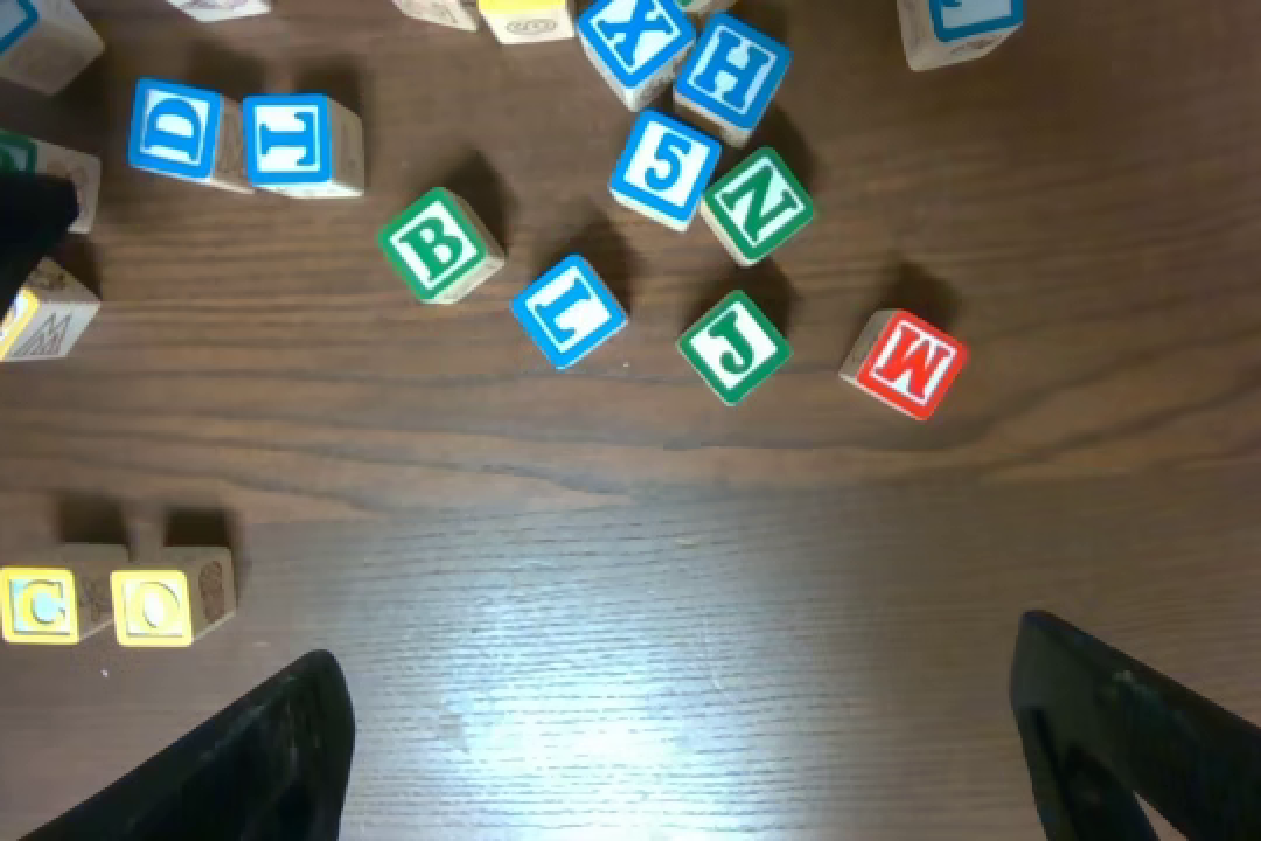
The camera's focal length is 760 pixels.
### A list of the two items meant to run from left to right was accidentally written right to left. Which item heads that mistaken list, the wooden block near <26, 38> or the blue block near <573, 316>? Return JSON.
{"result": "the blue block"}

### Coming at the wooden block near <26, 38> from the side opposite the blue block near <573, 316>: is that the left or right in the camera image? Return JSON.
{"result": "left"}

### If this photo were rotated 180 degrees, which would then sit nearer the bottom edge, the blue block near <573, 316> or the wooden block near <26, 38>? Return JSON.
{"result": "the wooden block"}

